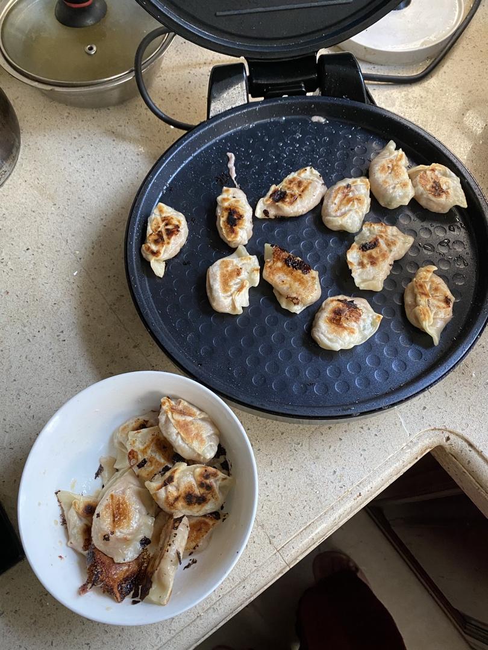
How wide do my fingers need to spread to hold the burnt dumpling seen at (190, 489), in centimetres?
Roughly 3.6cm.

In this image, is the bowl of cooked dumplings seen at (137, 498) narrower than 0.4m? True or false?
true

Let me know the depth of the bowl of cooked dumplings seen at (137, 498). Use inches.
The camera is 20.3in from the bowl of cooked dumplings seen at (137, 498).

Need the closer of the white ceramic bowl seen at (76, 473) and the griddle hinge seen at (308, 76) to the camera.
The white ceramic bowl is closest.

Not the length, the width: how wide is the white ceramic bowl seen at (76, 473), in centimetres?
Close to 17.9cm.

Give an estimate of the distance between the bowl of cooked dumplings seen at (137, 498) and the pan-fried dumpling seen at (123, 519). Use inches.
The distance is about 0.7in.

